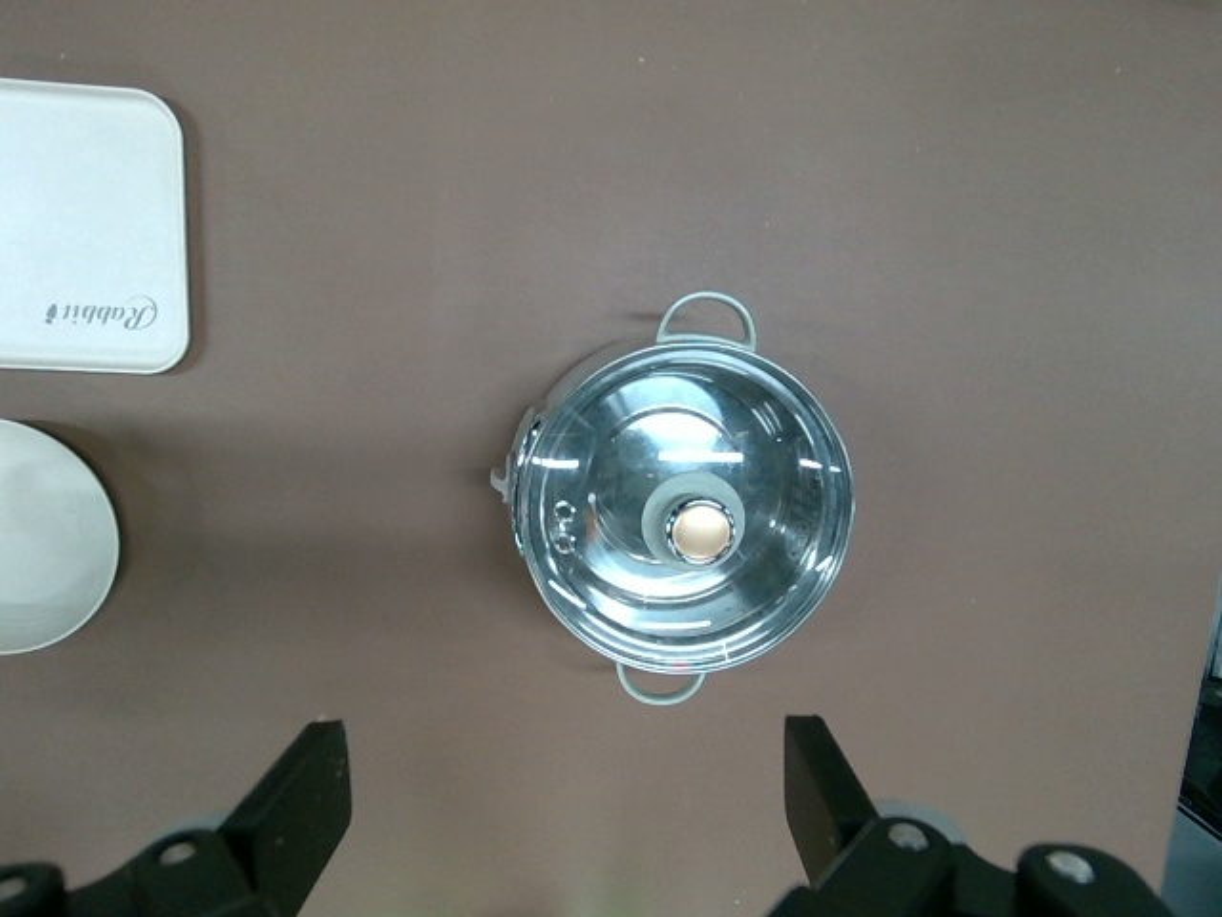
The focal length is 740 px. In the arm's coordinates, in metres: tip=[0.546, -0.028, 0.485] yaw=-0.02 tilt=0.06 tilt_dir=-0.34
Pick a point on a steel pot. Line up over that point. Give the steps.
Steel pot: at (676, 482)
Where the gripper would land: (568, 468)
Gap right in the picture ≈ 0.072 m
Gap up in the picture ≈ 0.001 m
Picture right, in the arm's axes = (cos(yaw), sin(yaw)) = (cos(-0.02), sin(-0.02)) = (1.000, -0.020)
Picture up, in the arm's axes = (-sin(yaw), cos(yaw)) = (0.020, 1.000)
Move = gap right · picture right + gap up · picture up = 0.072 · (1.000, -0.020) + 0.001 · (0.020, 1.000) = (0.072, 0.000) m
Goal = tip + move = (0.546, -0.028) + (0.072, 0.000) = (0.618, -0.028) m
Length of the move = √(0.072² + 0.000²) = 0.072 m
Lined up already (within 0.02 m)? 0.072 ≥ 0.02, so no
